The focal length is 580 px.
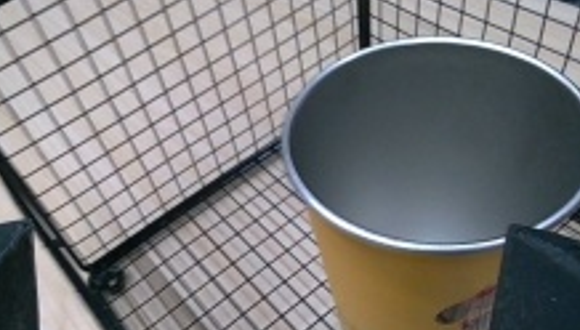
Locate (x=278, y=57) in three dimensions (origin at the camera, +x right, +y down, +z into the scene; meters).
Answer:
(-0.009, -0.072, 0.399)

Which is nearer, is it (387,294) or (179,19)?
(387,294)

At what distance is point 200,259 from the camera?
29.2 cm

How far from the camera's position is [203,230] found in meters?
0.304

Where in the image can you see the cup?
[442, 222]

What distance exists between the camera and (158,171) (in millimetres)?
342

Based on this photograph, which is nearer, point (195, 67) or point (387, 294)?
point (387, 294)

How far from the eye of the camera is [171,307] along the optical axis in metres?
0.276

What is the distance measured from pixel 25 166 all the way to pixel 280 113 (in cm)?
17.0

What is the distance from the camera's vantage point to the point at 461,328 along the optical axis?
7.55 inches

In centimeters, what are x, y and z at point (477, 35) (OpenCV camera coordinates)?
(11.3, -7.9, 38.2)

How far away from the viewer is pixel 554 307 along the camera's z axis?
8.6 centimetres

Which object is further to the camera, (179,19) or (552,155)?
(179,19)

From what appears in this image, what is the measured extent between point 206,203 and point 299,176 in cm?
16.1

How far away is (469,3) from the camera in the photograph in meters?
0.404

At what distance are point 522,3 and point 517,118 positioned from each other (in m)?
0.226

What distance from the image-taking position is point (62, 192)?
34.0cm

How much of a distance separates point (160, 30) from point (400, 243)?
0.339 metres
